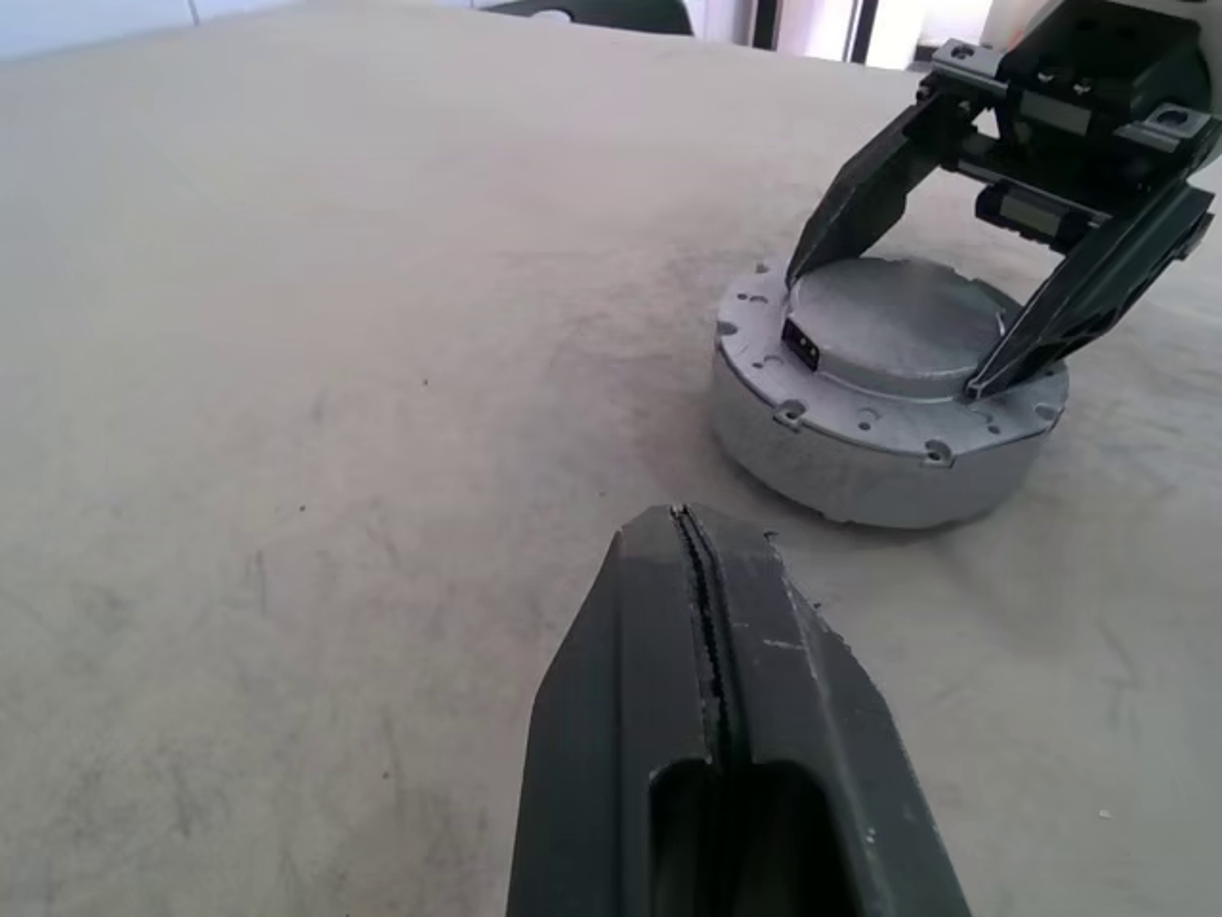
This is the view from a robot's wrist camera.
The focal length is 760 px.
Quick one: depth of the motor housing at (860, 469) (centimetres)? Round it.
18 cm
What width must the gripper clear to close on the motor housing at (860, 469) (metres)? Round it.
0.09 m
